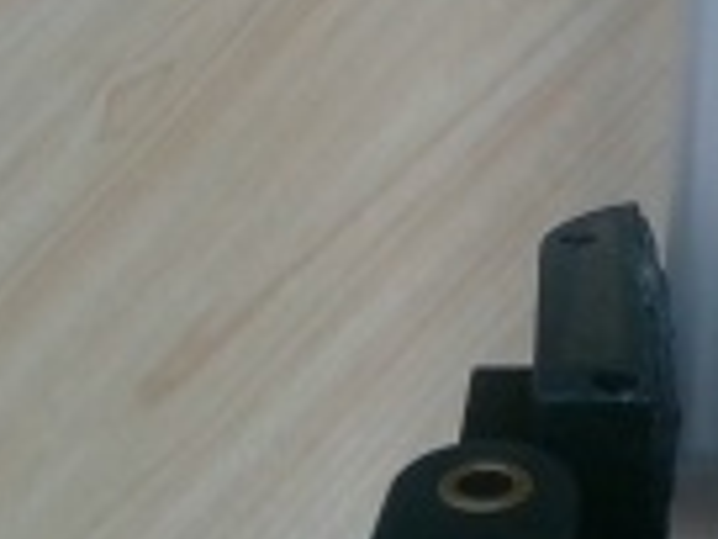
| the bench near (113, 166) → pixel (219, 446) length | 0.070 m |
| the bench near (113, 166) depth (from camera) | 0.238 m |
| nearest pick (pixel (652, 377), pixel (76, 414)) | Pixel (652, 377) |
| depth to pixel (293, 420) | 0.192 m |
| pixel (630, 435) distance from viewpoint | 0.077 m |
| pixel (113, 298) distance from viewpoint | 0.221 m |
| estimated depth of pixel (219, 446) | 0.196 m |
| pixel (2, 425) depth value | 0.217 m |
